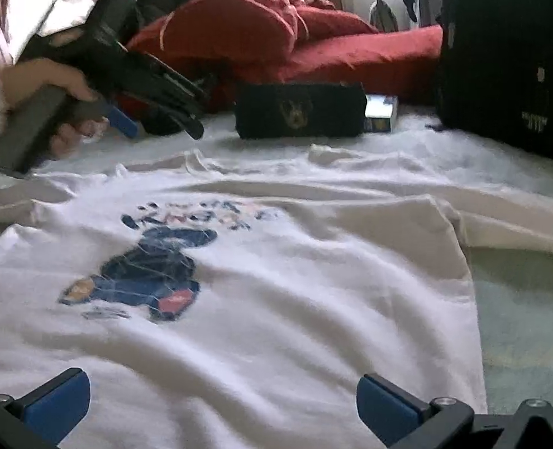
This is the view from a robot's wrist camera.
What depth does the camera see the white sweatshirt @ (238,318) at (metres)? 0.227 metres
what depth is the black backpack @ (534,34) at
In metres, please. 0.491 metres
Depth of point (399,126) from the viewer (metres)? 0.632 metres
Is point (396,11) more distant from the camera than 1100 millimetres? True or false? True
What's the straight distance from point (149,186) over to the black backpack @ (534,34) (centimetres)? 59.1 centimetres
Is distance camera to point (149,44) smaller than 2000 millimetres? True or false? True
